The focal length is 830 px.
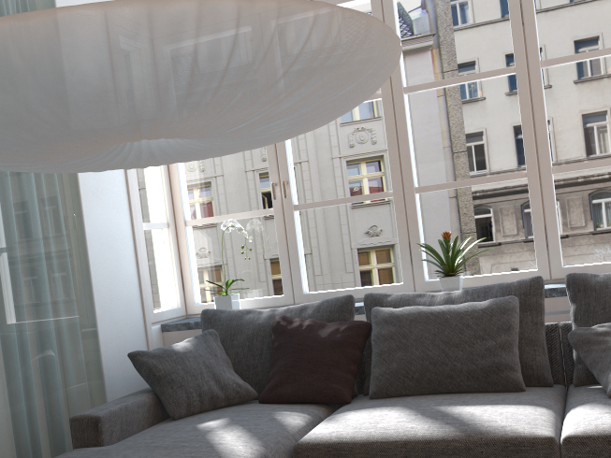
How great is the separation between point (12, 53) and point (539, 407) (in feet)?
7.62

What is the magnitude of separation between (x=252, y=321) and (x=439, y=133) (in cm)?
5700

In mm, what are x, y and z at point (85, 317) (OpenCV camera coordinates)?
(-1060, 425, 3919)

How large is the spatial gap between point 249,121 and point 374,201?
60.1 metres

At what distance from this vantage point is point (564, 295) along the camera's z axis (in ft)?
12.8

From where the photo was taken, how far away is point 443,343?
357 centimetres

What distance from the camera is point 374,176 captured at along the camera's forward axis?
6189 cm

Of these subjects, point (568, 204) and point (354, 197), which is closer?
point (354, 197)

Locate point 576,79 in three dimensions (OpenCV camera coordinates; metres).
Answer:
(17.77, -9.73, 56.34)

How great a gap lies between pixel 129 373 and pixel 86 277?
0.59 meters

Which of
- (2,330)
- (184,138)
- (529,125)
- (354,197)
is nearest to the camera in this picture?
(184,138)

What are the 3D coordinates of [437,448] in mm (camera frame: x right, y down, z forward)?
(463, 771, 2890)

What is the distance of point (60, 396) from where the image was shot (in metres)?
3.65

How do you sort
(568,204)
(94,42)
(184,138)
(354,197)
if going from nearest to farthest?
(94,42) → (184,138) → (354,197) → (568,204)

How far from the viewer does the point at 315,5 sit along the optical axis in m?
1.80

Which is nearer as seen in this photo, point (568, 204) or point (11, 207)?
point (11, 207)

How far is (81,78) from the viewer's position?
1.70 metres

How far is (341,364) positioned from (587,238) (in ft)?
182

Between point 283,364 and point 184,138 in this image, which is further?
point 283,364

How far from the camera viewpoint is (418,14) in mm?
59988

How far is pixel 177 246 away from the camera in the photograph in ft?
16.1

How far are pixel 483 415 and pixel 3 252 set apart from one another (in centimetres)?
205

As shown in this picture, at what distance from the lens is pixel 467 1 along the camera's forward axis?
59509mm
